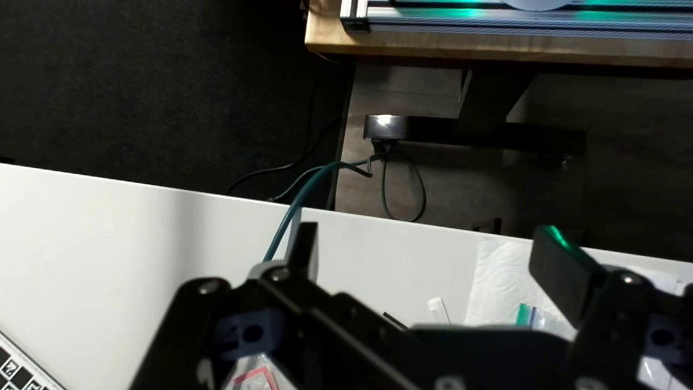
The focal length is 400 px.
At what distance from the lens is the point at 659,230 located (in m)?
1.132

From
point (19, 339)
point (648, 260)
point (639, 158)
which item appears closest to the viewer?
point (648, 260)

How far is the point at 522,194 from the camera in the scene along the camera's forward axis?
47.61 inches

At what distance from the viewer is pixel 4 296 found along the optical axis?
509mm

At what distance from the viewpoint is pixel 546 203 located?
119.4 cm

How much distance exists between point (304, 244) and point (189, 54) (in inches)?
59.72

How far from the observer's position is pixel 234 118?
138.7 cm

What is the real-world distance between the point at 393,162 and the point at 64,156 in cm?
124.9

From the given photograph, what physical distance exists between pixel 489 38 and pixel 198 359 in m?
0.558

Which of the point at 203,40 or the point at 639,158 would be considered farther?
the point at 203,40

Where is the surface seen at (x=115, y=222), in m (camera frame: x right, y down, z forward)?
(-0.285, 0.032, 0.484)

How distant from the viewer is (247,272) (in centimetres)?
44.7

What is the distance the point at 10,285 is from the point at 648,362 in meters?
0.725

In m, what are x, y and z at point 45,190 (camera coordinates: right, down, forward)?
(-0.387, -0.007, 0.506)

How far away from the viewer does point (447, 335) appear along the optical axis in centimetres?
9.4

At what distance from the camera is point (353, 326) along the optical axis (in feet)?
0.286

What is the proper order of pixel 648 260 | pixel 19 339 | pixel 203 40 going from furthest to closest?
pixel 203 40
pixel 19 339
pixel 648 260

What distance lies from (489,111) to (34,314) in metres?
0.839

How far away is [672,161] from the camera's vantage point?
44.99 inches

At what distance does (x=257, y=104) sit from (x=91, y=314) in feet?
3.295

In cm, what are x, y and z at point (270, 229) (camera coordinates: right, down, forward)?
(-8.8, 3.7, 44.4)

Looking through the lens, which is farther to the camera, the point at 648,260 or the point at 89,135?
the point at 89,135
